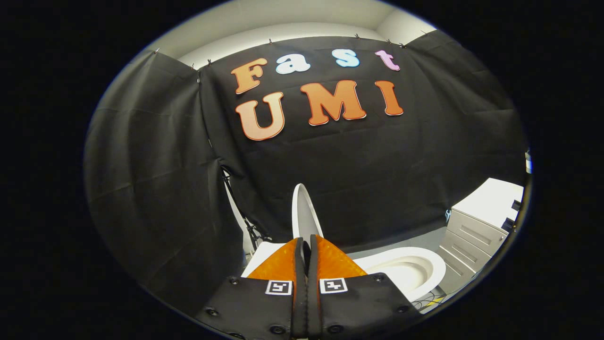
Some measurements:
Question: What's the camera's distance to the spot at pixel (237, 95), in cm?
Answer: 89.1 cm

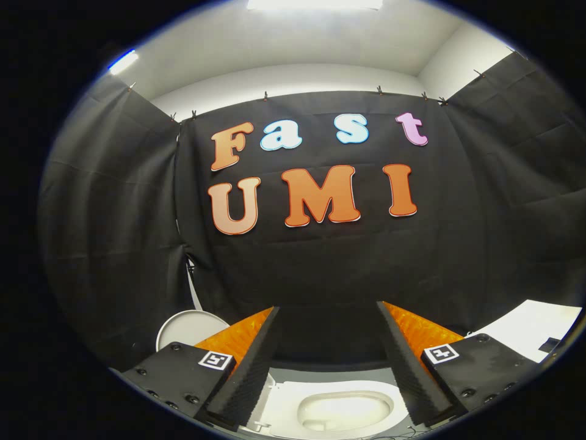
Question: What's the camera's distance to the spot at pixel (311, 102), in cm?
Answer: 109.8 cm

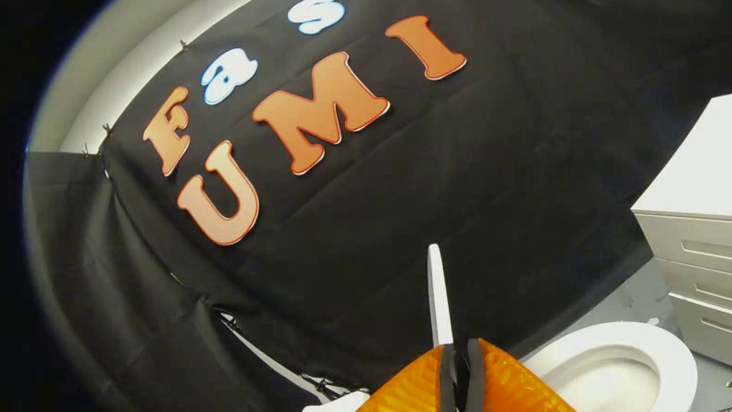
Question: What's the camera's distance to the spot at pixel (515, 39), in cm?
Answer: 87.8 cm

